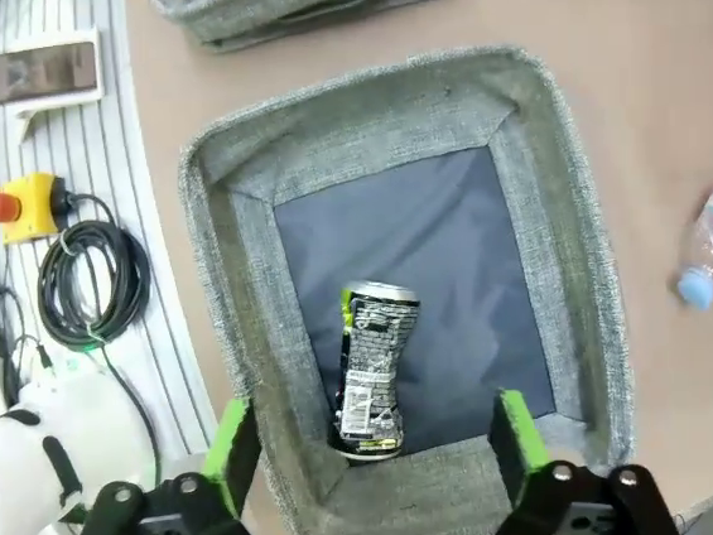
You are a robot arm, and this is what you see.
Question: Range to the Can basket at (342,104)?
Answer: 26.8 centimeters

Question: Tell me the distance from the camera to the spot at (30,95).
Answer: 41.7 centimeters

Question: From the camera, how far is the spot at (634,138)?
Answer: 30.0 centimeters

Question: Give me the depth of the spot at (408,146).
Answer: 30.8 centimeters

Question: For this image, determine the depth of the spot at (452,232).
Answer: 31.1 centimeters

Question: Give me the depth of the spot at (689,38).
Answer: 28.9 centimeters

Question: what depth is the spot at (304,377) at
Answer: 31.7 centimeters

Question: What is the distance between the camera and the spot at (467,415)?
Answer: 31.3 centimeters

